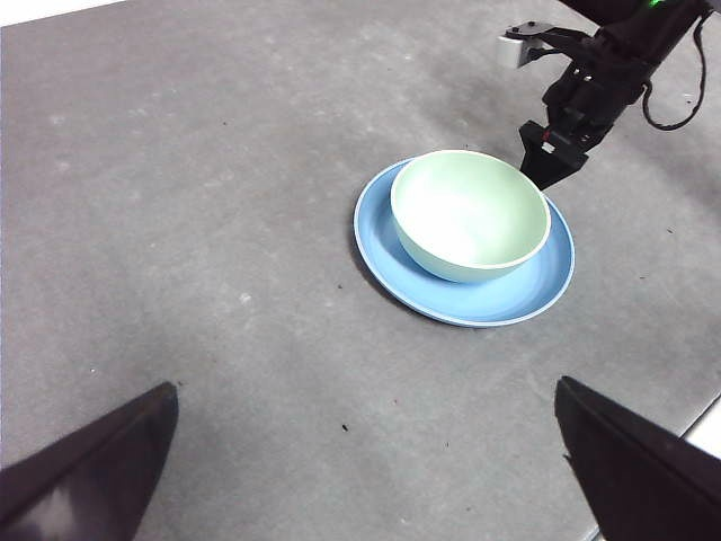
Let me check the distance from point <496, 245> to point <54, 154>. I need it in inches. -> Roughly 17.2 in in a straight line.
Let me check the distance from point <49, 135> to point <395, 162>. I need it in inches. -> Roughly 13.9 in in a straight line.
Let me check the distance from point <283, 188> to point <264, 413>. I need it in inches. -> Roughly 9.0 in in a straight line.
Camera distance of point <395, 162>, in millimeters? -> Depth: 546 mm.
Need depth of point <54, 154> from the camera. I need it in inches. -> Depth: 19.8 in.
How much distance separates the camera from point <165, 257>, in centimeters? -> It's roughly 44.3 cm from the lens.
